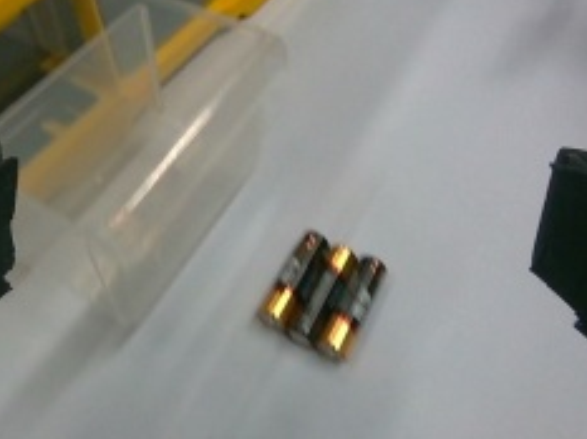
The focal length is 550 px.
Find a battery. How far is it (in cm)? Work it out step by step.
Pixel: (338, 336)
Opposite edges: (327, 356), (376, 259)
Size in the image = √((376 − 327)² + (356 − 259)²) = 109 px
Physical size ≈ 5.0 cm
Distance = focal length × physical size ÷ size in the image = 550 × 5.0 ÷ 109 = 25.2 cm
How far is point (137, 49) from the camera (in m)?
0.272
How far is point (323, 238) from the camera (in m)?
0.265
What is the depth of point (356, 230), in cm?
28.1
